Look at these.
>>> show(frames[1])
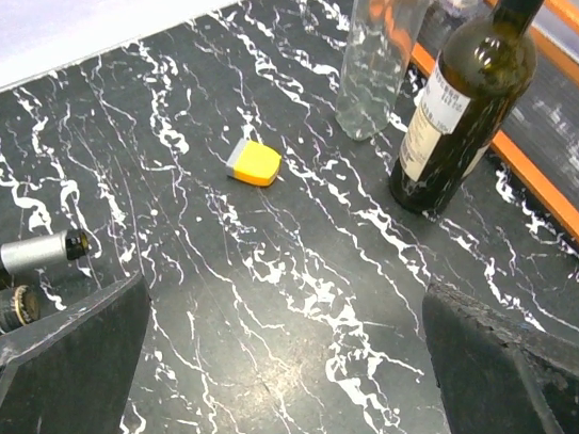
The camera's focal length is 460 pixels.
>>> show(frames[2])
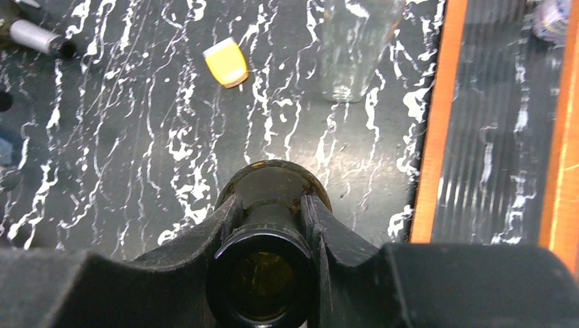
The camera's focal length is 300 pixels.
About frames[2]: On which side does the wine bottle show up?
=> Left
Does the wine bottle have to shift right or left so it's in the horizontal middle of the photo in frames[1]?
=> Left
